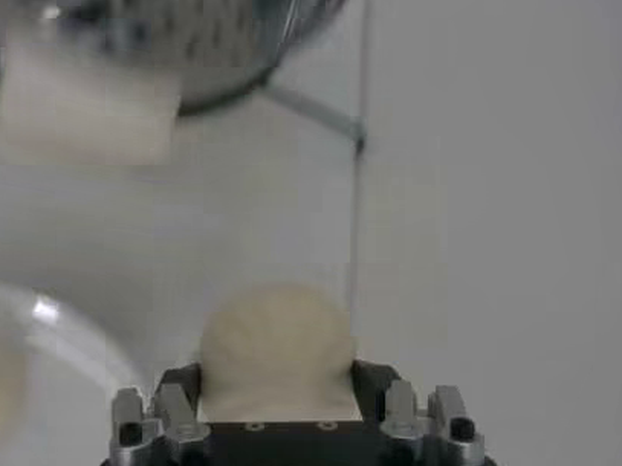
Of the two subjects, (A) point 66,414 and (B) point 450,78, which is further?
(B) point 450,78

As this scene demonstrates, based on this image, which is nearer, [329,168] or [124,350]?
[124,350]

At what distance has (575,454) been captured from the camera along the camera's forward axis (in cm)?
71.6

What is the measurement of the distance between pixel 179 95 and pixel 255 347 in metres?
0.13

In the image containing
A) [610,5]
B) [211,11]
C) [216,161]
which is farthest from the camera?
[610,5]

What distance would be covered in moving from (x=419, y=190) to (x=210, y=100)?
40.0 cm

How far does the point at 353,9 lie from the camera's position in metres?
0.64

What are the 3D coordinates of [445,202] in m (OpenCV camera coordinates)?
(0.168, -0.038, 0.662)

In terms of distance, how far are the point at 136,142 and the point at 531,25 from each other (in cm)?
77.5

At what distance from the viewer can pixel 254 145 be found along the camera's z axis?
0.52 meters

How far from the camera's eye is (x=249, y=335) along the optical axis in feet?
0.70

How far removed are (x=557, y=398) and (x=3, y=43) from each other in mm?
755

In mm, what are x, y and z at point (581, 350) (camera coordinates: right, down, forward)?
(389, 171, 762)

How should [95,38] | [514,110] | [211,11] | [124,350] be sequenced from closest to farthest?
[95,38], [211,11], [124,350], [514,110]

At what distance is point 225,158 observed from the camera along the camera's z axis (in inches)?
19.55

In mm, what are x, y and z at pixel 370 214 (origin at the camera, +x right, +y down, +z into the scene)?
(66, -20, 588)

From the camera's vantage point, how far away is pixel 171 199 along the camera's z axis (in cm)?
45.6

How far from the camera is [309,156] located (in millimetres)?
558

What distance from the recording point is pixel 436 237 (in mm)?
641

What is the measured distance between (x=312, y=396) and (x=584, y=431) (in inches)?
27.08

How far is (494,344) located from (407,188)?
0.23 meters

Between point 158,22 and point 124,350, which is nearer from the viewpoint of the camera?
point 158,22

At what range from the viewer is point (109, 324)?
1.321 feet
